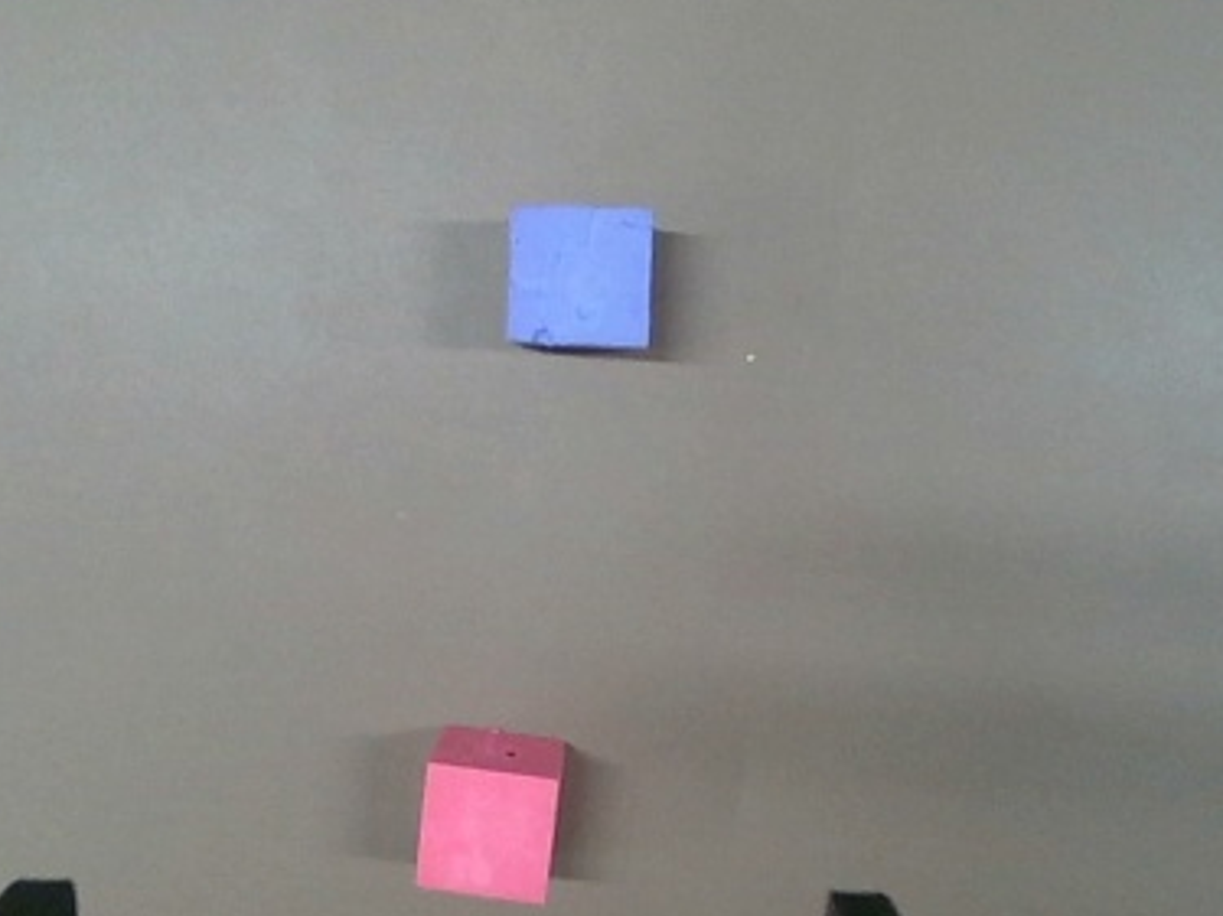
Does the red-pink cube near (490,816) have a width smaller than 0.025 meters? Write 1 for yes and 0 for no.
0
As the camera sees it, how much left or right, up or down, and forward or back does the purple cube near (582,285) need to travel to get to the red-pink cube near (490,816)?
left: 0.040 meters, down: 0.235 meters and forward: 0.021 meters
